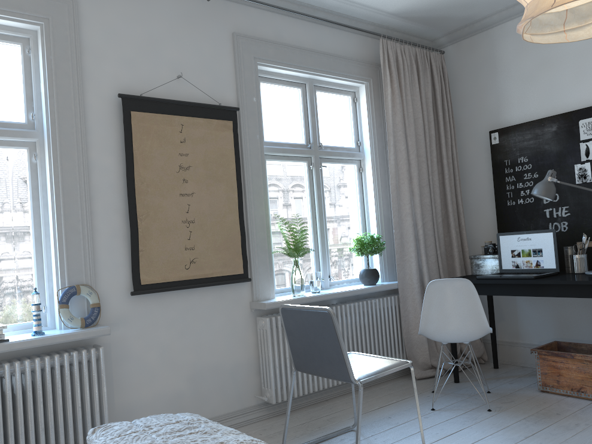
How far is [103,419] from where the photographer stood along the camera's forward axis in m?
2.72

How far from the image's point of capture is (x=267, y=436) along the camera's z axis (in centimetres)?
306

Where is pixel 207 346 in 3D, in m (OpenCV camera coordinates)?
(-0.54, 0.76, 3.24)

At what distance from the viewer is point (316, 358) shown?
260 cm

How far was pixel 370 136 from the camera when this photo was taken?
168 inches

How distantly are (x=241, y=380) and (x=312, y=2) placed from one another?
2660 millimetres

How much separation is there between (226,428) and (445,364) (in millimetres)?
2934

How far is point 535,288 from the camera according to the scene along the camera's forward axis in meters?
3.39

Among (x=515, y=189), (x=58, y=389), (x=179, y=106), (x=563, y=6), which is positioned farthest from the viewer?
(x=515, y=189)

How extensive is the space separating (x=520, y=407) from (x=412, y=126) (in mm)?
2165

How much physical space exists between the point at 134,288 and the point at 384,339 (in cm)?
194

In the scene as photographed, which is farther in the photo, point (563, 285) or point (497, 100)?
point (497, 100)

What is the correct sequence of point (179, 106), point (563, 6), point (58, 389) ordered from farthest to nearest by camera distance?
point (179, 106)
point (58, 389)
point (563, 6)

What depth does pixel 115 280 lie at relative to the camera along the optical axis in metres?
2.93

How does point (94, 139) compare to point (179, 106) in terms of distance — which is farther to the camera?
point (179, 106)

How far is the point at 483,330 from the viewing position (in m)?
3.26

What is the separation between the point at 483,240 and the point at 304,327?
8.07 feet

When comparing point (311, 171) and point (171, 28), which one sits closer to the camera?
point (171, 28)

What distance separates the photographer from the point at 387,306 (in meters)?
4.05

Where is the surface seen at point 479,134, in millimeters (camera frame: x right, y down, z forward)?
(1550, -734, 4488)

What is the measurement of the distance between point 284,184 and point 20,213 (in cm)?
175

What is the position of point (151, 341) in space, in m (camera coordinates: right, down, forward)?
(-0.82, 0.68, 3.03)

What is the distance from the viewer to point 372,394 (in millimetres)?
3754
